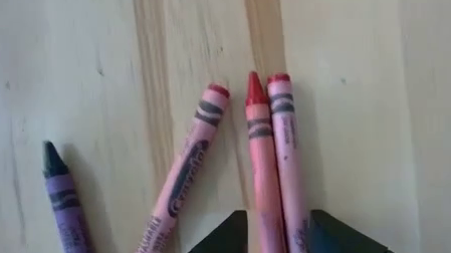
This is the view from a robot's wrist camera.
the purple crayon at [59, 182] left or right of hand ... left
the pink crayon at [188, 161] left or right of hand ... left
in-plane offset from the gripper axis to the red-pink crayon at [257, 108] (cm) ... 0.8 to the left / 3.7 up
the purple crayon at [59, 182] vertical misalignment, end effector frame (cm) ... 1.3 up
